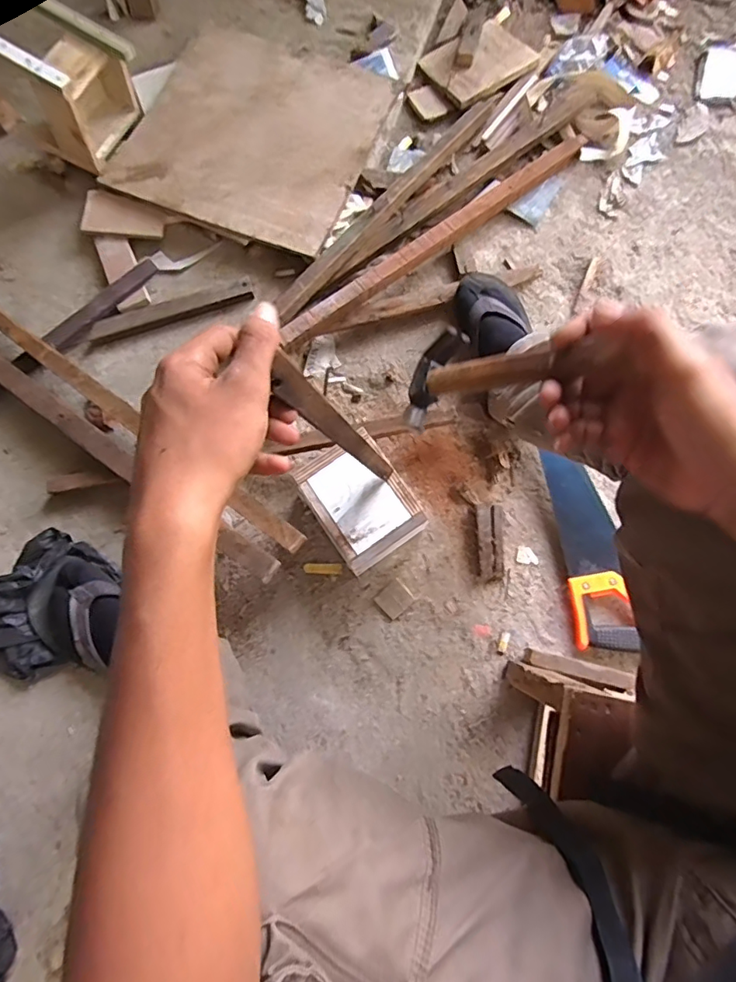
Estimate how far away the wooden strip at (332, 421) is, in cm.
47.8
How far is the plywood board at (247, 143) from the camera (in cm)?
87.0
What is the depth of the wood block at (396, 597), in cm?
75.4
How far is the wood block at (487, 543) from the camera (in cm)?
77.4
